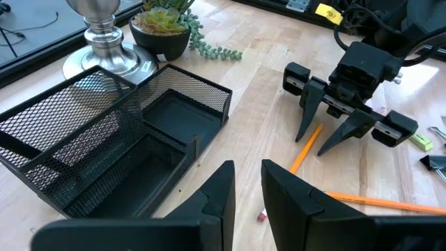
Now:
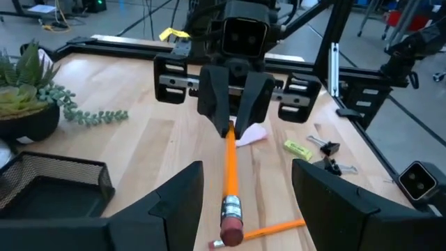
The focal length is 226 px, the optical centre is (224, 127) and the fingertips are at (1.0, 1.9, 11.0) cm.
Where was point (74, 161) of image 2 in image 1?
[205, 82]
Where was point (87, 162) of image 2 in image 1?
[216, 87]
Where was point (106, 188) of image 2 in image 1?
[225, 115]
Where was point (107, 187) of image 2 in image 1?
[226, 114]
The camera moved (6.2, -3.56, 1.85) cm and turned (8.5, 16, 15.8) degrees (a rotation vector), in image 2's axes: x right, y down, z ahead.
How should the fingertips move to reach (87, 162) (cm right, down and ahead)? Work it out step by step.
Match in image 1: (216, 87)
Lens distortion: small
Corrected for the turn = (216, 87) rotated by (-8.5, -16, -15.8) degrees = (145, 132)
Disparity in x = 145 − 87 = 58 px
Pixels from centre = 145 − 224 = -79 px
Depth = (focal length × move right − pixels from centre × move ahead) ÷ disparity = (226 × 6.2 − (-79) × 1.85) ÷ 58 = (1401.2 − (-146.15)) ÷ 58 = 1547.35 ÷ 58 = 26.7 cm
Right of the camera ≈ -16.4 cm
Down from the camera ≈ 4.2 cm
From the fingertips = (right, down, depth) − fingertips = (-16.4, 4.2, 26.7) − (1.0, 1.9, 11.0) = (-17.4, 2.3, 15.7) cm
Between the fingers? no
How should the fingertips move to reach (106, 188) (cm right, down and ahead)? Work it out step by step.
Match in image 1: (225, 115)
Lens distortion: small
Corrected for the turn = (225, 115) rotated by (-8.5, -16, -15.8) degrees = (162, 158)
Disparity in x = 162 − 106 = 56 px
Pixels from centre = 162 − 224 = -62 px
Depth = (focal length × move right − pixels from centre × move ahead) ÷ disparity = (226 × 6.2 − (-62) × 1.85) ÷ 56 = (1401.2 − (-114.7)) ÷ 56 = 1515.9 ÷ 56 = 27.1 cm
Right of the camera = (x − centre x) × depth ÷ focal length = (106 − 224) × 27.1 ÷ 226 = -14.1 cm
Down from the camera = (y − centre y) × depth ÷ focal length = (188 − 127) × 27.1 ÷ 226 = 7.3 cm
From the fingertips = (right, down, depth) − fingertips = (-14.1, 7.3, 27.1) − (1.0, 1.9, 11.0) = (-15.1, 5.4, 16.1) cm
Between the fingers? no
